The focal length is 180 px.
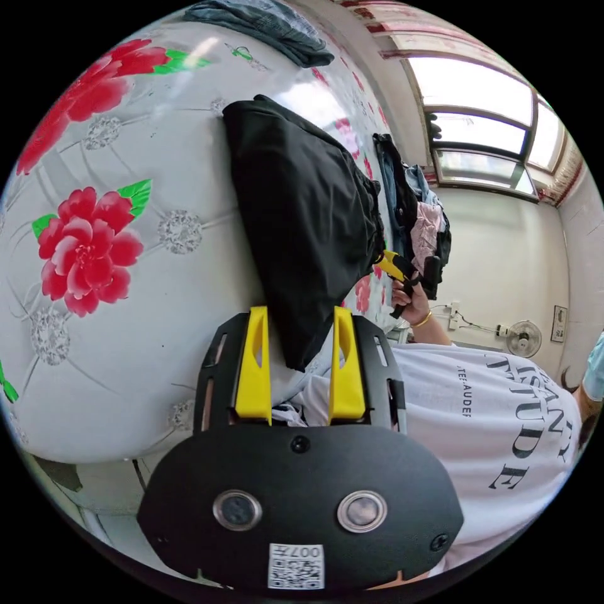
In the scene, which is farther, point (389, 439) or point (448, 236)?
point (448, 236)

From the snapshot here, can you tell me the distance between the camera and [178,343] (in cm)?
10.1

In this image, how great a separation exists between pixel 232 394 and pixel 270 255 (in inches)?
3.94

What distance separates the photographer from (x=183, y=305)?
10.3 centimetres

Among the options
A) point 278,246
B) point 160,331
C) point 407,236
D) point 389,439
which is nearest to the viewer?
point 389,439

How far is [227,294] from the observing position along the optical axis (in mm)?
130

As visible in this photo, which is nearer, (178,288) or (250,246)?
(178,288)

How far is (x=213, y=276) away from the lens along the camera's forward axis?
119mm

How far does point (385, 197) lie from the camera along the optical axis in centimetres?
59.3

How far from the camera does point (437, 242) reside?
0.704 meters

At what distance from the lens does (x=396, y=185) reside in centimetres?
58.8

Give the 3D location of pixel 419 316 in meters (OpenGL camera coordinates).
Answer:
(0.293, -0.027, -0.391)

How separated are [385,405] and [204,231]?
14.8 centimetres

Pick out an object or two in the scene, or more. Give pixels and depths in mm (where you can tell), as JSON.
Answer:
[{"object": "window", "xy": [478, 119]}, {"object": "white sheet", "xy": [157, 302], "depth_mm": 88}, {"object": "small fan", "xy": [524, 338]}]

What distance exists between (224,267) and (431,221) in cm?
93.4

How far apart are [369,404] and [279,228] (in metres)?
0.122

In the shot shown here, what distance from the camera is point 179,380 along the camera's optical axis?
101 millimetres

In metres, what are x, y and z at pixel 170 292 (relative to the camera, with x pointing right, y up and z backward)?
(-0.085, 0.009, -0.095)
